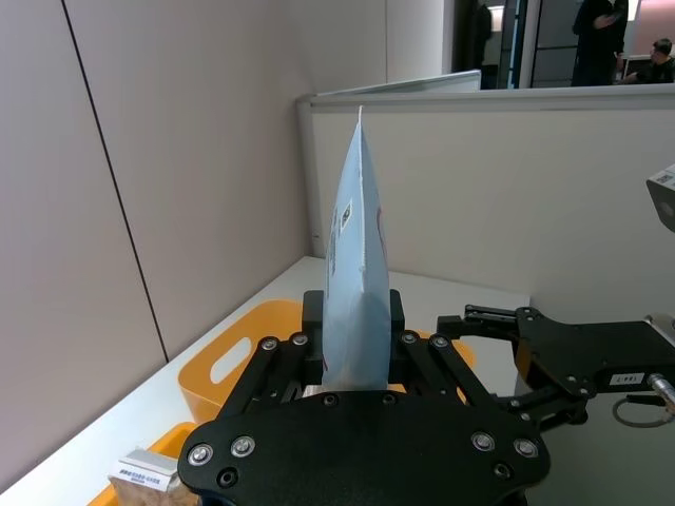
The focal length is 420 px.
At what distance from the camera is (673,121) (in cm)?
59.0

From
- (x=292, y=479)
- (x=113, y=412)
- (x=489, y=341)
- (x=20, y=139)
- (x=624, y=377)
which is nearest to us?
(x=292, y=479)

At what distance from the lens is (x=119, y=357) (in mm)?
551

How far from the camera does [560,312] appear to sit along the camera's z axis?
792 millimetres

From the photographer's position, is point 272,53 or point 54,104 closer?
point 54,104

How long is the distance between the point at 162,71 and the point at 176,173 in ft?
0.443

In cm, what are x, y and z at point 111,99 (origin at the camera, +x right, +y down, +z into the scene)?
(-26.4, -18.2, 48.3)

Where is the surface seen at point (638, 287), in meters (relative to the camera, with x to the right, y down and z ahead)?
(0.519, 0.056, 0.705)

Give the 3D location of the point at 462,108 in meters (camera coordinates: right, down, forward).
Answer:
(0.221, -0.256, 0.723)

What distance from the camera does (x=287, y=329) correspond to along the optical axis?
1.879ft

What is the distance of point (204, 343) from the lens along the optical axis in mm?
693

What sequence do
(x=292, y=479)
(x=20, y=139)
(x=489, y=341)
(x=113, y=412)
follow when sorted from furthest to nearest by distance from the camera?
1. (x=489, y=341)
2. (x=113, y=412)
3. (x=20, y=139)
4. (x=292, y=479)

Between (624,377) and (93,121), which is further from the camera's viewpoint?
(93,121)

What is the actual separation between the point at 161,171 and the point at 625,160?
2.277ft

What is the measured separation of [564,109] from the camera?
0.649 m

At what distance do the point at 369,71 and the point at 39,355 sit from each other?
1064 mm

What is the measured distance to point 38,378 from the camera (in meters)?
0.449

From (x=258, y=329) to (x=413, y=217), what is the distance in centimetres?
43.6

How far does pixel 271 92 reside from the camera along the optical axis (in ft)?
2.533

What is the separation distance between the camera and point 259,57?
72.4 centimetres

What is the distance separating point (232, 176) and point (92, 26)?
30.0cm

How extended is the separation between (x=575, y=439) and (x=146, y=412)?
840 millimetres

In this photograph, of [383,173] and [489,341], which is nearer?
[489,341]
